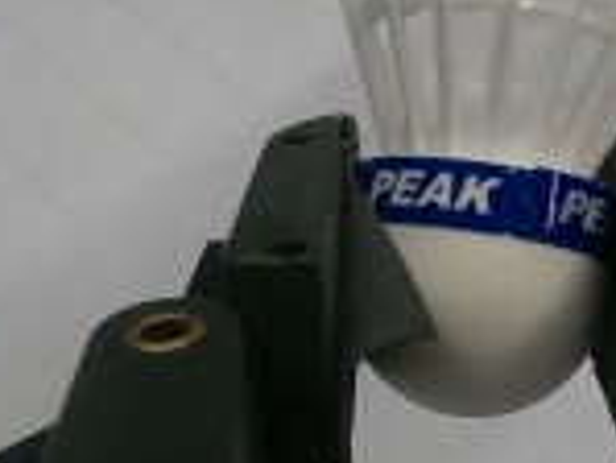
What distance separates the surface at (498,208) from the camera?
9.3 centimetres.
Please tell me whether the surface at (2,35) or the surface at (514,117) is farther from the camera.
The surface at (2,35).
how far away is the white shuttlecock at (518,2) from the camera in this shot
8.9 centimetres.
